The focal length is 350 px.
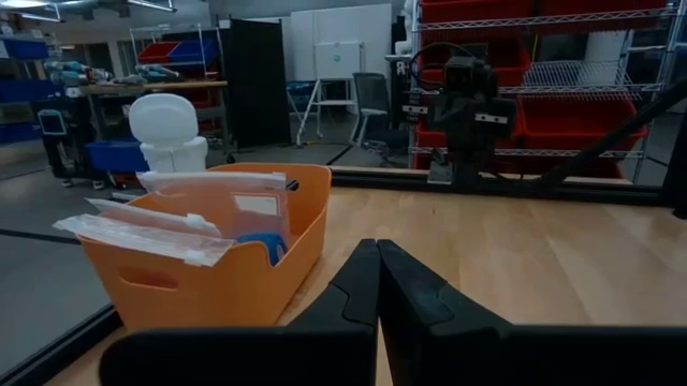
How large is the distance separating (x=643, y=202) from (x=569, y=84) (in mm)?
1612

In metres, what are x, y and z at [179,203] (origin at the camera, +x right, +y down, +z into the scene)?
(-0.174, 0.008, 0.363)

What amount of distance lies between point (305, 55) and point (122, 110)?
2475 mm

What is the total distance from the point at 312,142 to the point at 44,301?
360.7 centimetres

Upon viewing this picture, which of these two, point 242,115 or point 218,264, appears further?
point 242,115

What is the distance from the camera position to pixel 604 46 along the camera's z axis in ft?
6.368

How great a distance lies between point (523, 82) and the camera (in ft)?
5.928

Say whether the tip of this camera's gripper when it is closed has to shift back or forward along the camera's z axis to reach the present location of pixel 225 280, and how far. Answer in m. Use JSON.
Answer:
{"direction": "forward", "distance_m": 0.162}

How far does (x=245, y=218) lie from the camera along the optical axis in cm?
36.2

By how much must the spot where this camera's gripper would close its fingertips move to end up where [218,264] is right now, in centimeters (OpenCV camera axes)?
(-10.5, 3.2, 14.9)

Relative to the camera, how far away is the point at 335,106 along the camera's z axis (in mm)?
5073

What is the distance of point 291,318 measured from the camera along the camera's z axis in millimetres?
369

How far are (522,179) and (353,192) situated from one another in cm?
36.0

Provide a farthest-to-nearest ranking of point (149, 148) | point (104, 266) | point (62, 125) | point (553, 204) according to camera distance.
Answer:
point (62, 125) > point (149, 148) > point (553, 204) > point (104, 266)

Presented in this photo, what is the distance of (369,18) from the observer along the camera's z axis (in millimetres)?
4418

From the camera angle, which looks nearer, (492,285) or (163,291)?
(163,291)

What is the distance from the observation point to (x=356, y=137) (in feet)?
10.866

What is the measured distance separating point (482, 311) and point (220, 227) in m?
0.350

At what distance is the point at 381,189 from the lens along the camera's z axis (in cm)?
77.1

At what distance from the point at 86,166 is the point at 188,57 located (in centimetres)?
196.5

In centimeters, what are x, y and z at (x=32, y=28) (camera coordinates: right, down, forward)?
(-389.4, -208.8, 428.5)

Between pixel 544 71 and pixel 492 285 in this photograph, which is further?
pixel 544 71

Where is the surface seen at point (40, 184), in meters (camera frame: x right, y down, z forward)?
(-2.988, -0.108, 3.358)

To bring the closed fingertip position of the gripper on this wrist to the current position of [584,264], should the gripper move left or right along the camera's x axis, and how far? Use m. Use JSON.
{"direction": "right", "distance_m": 0.305}

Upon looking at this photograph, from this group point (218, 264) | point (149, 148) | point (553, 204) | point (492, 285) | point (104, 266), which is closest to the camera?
point (218, 264)

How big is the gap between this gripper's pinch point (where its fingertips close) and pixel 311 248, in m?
0.333

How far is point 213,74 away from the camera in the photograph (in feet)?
14.251
